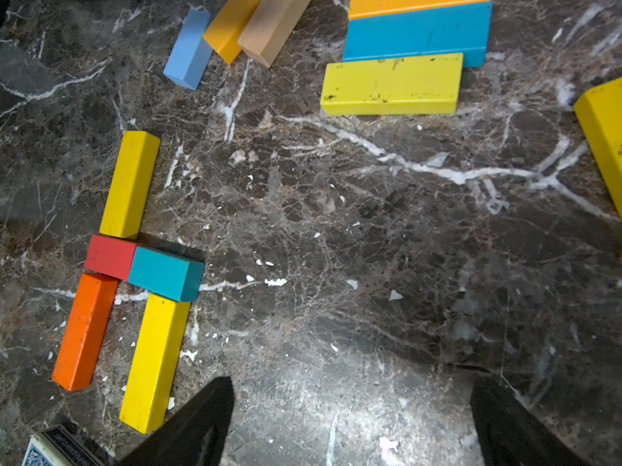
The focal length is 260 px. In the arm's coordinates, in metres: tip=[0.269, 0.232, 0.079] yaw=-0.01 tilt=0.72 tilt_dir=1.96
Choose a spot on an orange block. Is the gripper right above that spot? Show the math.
Orange block: at (77, 355)
Going straight down, the gripper lands at: (388, 351)
Error right in the image ~ -0.263 m
Error up in the image ~ -0.018 m
Image right, in the arm's axes = (cos(yaw), sin(yaw)) = (cos(-0.01), sin(-0.01)) = (1.000, -0.010)
Image up, in the arm's axes = (-sin(yaw), cos(yaw)) = (0.010, 1.000)
Move = error right * image right + error up * image up = -0.263 * (1.000, -0.010) + (-0.018) * (0.010, 1.000) = (-0.263, -0.015) m
Target = tip + move = (0.269, 0.232) + (-0.263, -0.015) = (0.006, 0.217) m
Length of the move = sqrt((-0.263)**2 + (-0.015)**2) = 0.263 m
Lined up (within 0.02 m)? 0.263 >= 0.02, so no
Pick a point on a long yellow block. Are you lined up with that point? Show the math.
Long yellow block: at (140, 146)
Going straight down, the gripper lands at: (388, 351)
Error right in the image ~ -0.213 m
Error up in the image ~ 0.150 m
Image right, in the arm's axes = (cos(yaw), sin(yaw)) = (cos(-0.01), sin(-0.01)) = (1.000, -0.010)
Image up, in the arm's axes = (-sin(yaw), cos(yaw)) = (0.010, 1.000)
Move = error right * image right + error up * image up = -0.213 * (1.000, -0.010) + 0.150 * (0.010, 1.000) = (-0.211, 0.152) m
Target = tip + move = (0.269, 0.232) + (-0.211, 0.152) = (0.058, 0.384) m
Length of the move = sqrt((-0.211)**2 + 0.152**2) = 0.260 m
Lined up (within 0.02 m)? 0.260 >= 0.02, so no
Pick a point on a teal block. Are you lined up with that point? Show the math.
Teal block: at (168, 274)
Going straight down, the gripper lands at: (388, 351)
Error right in the image ~ -0.165 m
Error up in the image ~ 0.044 m
Image right, in the arm's axes = (cos(yaw), sin(yaw)) = (cos(-0.01), sin(-0.01)) = (1.000, -0.010)
Image up, in the arm's axes = (-sin(yaw), cos(yaw)) = (0.010, 1.000)
Move = error right * image right + error up * image up = -0.165 * (1.000, -0.010) + 0.044 * (0.010, 1.000) = (-0.165, 0.046) m
Target = tip + move = (0.269, 0.232) + (-0.165, 0.046) = (0.104, 0.278) m
Length of the move = sqrt((-0.165)**2 + 0.046**2) = 0.171 m
Lined up (within 0.02 m)? 0.171 >= 0.02, so no
